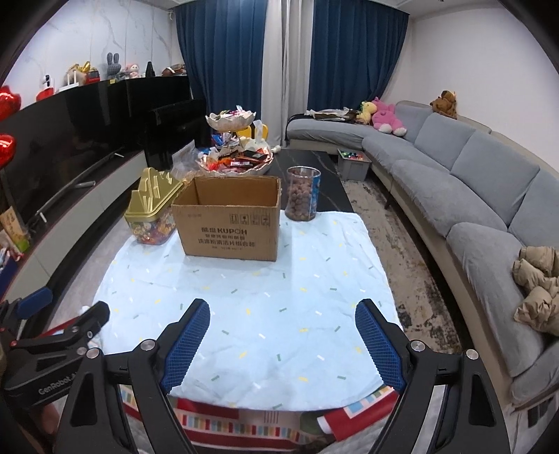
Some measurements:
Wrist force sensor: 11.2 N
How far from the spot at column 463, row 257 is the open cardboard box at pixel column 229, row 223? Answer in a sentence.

A straight line from the open cardboard box at pixel column 229, row 223 to the spot at column 463, row 257 would be 86.9 cm long.

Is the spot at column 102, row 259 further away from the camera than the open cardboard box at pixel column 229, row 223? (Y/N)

Y.

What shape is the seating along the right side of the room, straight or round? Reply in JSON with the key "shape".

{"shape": "straight"}

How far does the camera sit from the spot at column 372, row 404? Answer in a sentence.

The depth of the spot at column 372, row 404 is 24.3 cm.

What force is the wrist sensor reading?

11.2 N

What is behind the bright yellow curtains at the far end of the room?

The curtains at the far end are dark blue and white, not yellow, and what is behind them can't be seen.

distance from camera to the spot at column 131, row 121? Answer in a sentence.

The depth of the spot at column 131, row 121 is 135.0 cm.

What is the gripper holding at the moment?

The gripper isn't holding anything.

